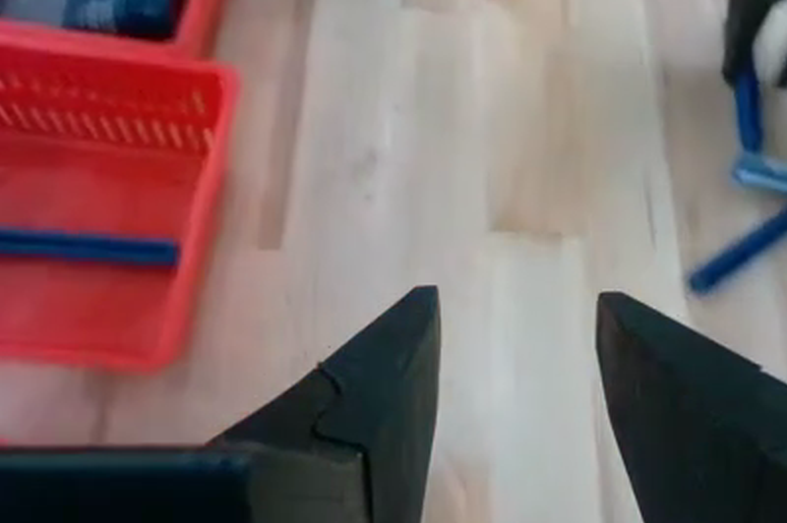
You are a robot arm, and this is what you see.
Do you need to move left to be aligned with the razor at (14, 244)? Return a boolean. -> true
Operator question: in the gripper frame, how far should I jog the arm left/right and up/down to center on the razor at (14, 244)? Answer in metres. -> left: 0.187 meters, then down: 0.044 meters
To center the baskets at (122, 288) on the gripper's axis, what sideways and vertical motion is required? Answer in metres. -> left: 0.145 meters, then down: 0.061 meters
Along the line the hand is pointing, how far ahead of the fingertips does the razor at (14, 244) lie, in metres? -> approx. 0.132 meters
